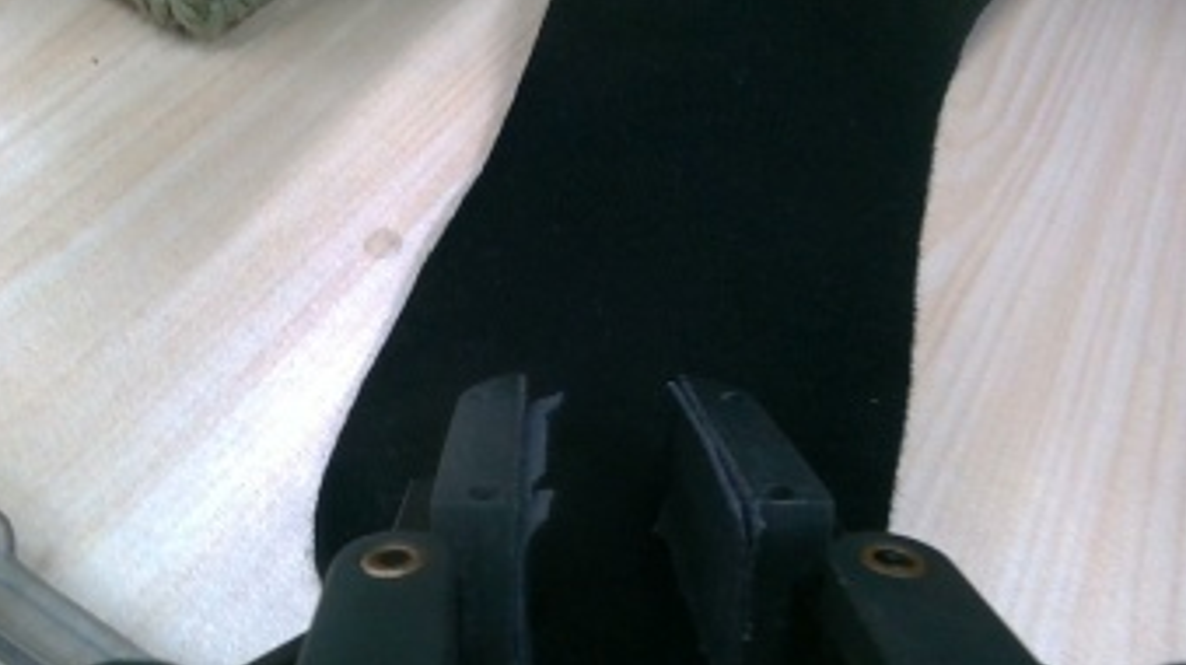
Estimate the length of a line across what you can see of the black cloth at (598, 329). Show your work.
True span ≈ 7.7 cm
Endpoints: (418, 280), (904, 412)
Apparent span = √((904 − 418)² + (412 − 280)²) = 504 px
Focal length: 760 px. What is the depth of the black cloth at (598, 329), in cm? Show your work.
Depth = focal length × true span / apparent span = 760 × 7.7 / 504 = 11.6 cm
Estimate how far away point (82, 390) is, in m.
0.108
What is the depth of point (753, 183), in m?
0.135
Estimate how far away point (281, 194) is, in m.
0.128
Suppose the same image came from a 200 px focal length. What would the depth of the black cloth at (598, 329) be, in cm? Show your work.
Depth = focal length × true span / apparent span = 200 × 7.7 / 504 = 3.1 cm
